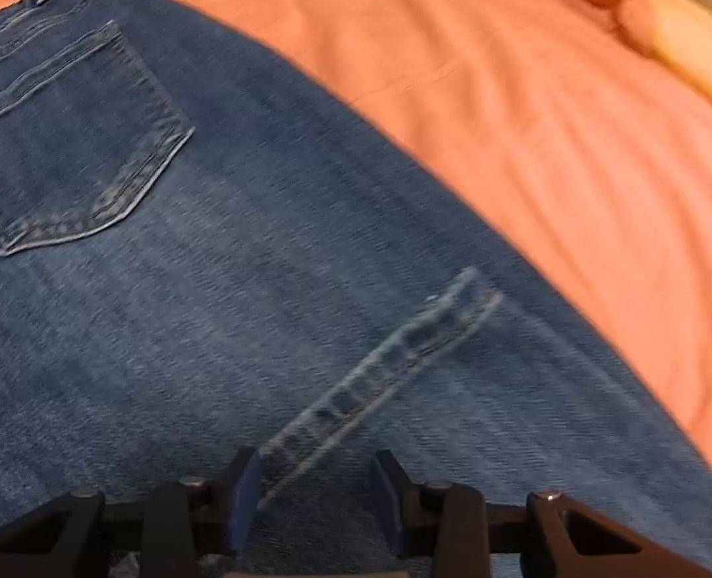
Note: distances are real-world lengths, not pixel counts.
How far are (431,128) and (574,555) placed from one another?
0.928 ft

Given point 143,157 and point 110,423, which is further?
point 143,157

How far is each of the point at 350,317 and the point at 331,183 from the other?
72 mm

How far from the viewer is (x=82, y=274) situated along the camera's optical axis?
188mm

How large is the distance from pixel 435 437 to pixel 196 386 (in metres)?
0.093

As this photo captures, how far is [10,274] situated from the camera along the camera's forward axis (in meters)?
0.180

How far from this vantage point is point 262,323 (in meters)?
0.192

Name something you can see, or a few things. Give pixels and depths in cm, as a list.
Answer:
- jeans [164,309]: 18.7 cm

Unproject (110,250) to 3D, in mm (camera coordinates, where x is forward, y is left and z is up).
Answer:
(196, 107, 19)

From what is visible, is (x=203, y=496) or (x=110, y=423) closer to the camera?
(x=203, y=496)

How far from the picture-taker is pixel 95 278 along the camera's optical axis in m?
0.188

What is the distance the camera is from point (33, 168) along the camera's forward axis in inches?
8.20

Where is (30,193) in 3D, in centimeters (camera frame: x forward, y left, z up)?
(20.2, 16.0, 5.3)

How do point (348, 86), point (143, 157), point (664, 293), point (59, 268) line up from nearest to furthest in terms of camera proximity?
point (59, 268), point (143, 157), point (664, 293), point (348, 86)

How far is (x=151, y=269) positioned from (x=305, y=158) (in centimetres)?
9.4

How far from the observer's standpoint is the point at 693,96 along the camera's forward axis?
43.6cm

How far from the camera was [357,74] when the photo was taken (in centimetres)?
32.7

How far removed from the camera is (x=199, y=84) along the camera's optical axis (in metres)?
0.251
